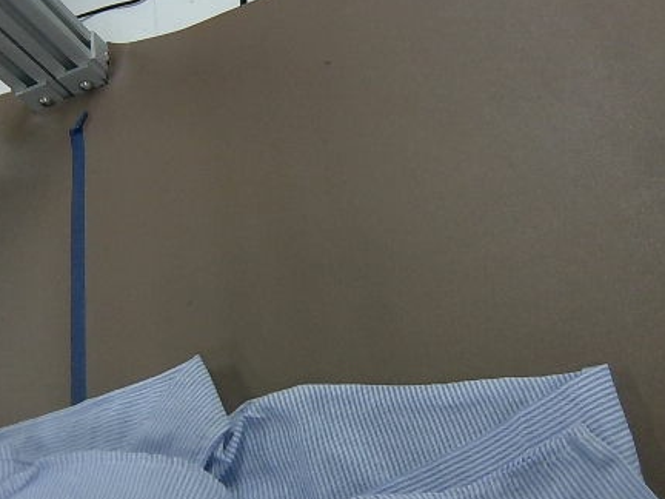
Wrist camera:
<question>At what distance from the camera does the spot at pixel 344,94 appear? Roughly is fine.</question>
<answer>That's 44 centimetres.</answer>
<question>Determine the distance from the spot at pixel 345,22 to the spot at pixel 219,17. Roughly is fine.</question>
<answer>My estimate is 10 centimetres.</answer>
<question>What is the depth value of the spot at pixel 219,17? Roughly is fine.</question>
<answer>Roughly 50 centimetres from the viewpoint.</answer>
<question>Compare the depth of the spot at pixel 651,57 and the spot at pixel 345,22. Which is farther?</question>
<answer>It would be the spot at pixel 345,22.</answer>
